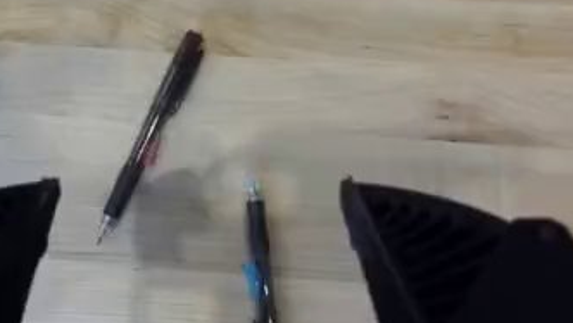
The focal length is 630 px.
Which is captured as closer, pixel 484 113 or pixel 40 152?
pixel 40 152

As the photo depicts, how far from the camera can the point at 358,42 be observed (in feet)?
1.350

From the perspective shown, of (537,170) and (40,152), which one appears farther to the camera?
(537,170)

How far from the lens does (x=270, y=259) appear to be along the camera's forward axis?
395 millimetres

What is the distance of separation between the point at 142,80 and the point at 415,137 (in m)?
0.176

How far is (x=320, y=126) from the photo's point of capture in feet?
1.333

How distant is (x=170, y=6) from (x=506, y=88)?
0.719 ft

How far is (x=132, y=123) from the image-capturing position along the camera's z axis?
39.4 centimetres

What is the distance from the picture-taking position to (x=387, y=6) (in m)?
0.415

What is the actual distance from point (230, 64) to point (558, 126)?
0.682 ft

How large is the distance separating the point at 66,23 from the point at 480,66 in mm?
266

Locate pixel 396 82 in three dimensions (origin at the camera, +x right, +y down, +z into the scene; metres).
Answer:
(0.068, -0.051, 0.413)

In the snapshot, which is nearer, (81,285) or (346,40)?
(81,285)

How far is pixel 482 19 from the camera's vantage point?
1.380 ft

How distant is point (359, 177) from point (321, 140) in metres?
0.033

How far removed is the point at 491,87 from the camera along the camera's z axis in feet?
1.374

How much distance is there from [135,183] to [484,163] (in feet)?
0.714

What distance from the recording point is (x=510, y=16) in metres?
0.423

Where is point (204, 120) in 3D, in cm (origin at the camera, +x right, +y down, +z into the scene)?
(-5.2, -2.6, 39.9)

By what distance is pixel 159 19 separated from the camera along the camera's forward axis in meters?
0.398

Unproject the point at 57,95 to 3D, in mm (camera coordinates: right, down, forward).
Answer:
(-147, -42, 389)
